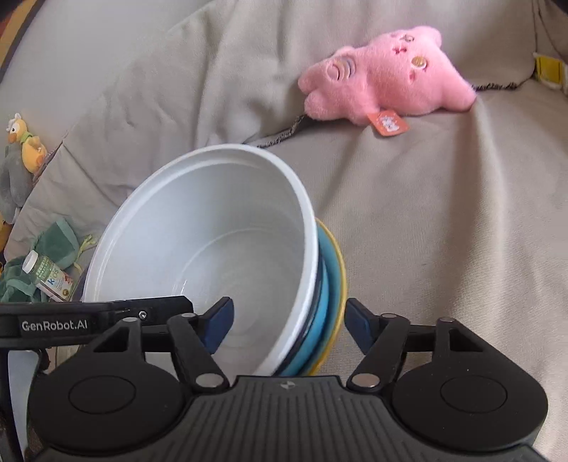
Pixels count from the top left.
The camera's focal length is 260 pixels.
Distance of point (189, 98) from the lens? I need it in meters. Depth: 0.389 meters.
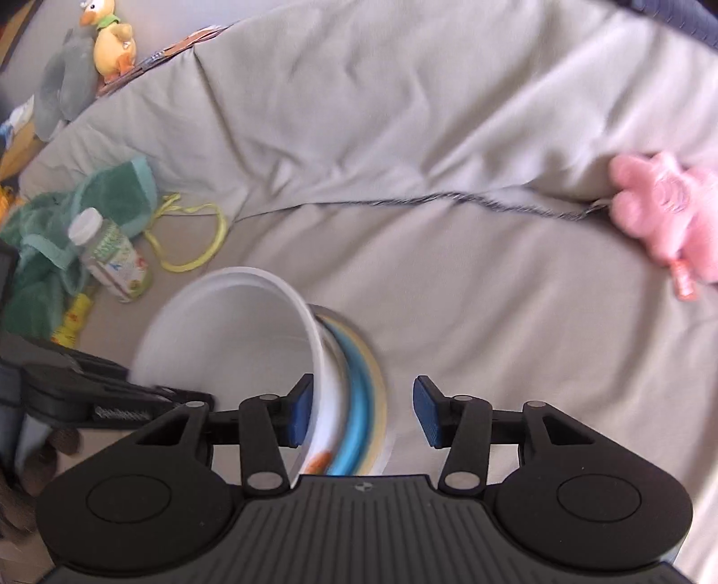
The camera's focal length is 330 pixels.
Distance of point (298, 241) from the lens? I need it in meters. Depth: 0.414 meters.
